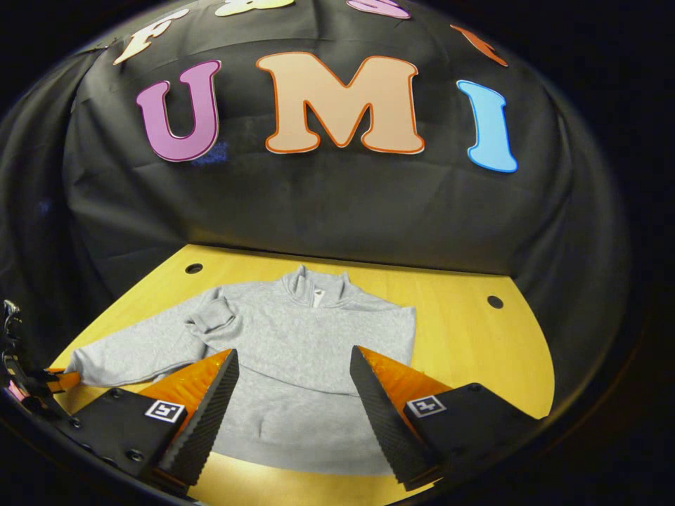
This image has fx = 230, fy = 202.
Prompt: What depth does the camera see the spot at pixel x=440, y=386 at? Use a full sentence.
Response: From the lens, the spot at pixel x=440, y=386 is about 3.5 inches away.

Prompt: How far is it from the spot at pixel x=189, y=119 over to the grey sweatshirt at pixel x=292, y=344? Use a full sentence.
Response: The Euclidean distance from the spot at pixel x=189, y=119 to the grey sweatshirt at pixel x=292, y=344 measures 24.3 inches.

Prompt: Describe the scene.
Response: A grey sweatshirt lies on a light wooden table, with one sleeve folded across its front and the other stretched out to the left. Two gripper fingers with orange and black parts reach in from the bottom, and another gripper is partly visible at the left edge. Behind the table hangs a black cloth with colourful letters, including a row reading UMI.

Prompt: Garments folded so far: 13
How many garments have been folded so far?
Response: 13 garments

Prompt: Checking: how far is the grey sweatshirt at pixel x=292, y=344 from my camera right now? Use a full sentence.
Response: The distance from the camera to the grey sweatshirt at pixel x=292, y=344 is 13.6 inches.

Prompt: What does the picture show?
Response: A wide-angle gripper view of a grey sweatshirt on a wooden table, in front of a black backdrop with colourful letters.

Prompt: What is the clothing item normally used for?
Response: It is worn on the upper body to keep warm.

